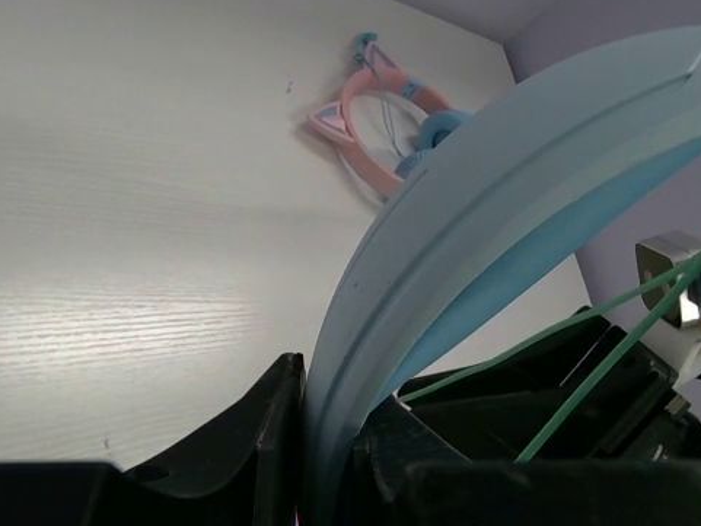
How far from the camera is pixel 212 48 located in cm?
54.7

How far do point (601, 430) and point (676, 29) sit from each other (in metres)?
0.23

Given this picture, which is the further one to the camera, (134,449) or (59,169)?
(59,169)

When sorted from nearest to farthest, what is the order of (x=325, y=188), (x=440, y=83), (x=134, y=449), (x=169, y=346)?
(x=134, y=449) < (x=169, y=346) < (x=325, y=188) < (x=440, y=83)

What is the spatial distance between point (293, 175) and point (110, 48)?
18.5 cm

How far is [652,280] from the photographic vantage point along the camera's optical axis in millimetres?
298

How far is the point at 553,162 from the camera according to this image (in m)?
0.08

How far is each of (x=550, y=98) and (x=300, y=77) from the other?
0.55 m

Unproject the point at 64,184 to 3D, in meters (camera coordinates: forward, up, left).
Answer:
(0.407, 0.056, 0.203)

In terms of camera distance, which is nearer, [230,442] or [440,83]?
[230,442]

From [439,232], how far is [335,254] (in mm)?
454

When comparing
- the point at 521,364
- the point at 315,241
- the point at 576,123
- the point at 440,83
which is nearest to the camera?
the point at 576,123

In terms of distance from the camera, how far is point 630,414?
0.27m

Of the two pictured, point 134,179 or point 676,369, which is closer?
point 676,369

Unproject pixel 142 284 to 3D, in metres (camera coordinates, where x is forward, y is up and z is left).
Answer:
(0.413, -0.016, 0.151)

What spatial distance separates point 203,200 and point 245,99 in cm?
12.7

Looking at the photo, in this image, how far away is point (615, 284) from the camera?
31.33 inches

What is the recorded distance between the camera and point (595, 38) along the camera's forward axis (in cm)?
82.9

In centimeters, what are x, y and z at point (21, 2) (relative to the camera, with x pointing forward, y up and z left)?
(44.3, 19.7, 25.0)

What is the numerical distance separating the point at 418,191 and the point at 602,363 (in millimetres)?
216

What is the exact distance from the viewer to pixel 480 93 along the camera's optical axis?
835 millimetres

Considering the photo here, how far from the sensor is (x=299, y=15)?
64.7 centimetres

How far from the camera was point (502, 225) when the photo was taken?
85 mm
